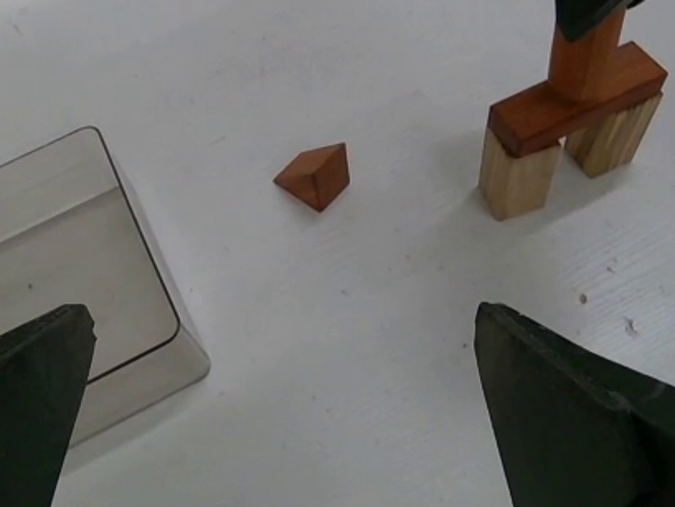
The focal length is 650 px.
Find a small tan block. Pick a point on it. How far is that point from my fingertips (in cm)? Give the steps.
Where the fingertips would meet: pixel (277, 317), depth ≈ 14.9 cm
Small tan block: pixel (517, 184), depth ≈ 35.2 cm
Forward = object depth - fingertip depth = 35.2 - 14.9 = 20.3 cm
Right of the fingertips ≈ 12.3 cm
Down from the fingertips ≈ -5.1 cm
Total distance = √(forward² + right² + down²) = √(20.3² + 12.3² + (-5.1)²) = 24.3 cm
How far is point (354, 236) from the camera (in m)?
0.393
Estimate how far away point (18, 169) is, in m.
0.389
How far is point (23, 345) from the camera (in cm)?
11.6
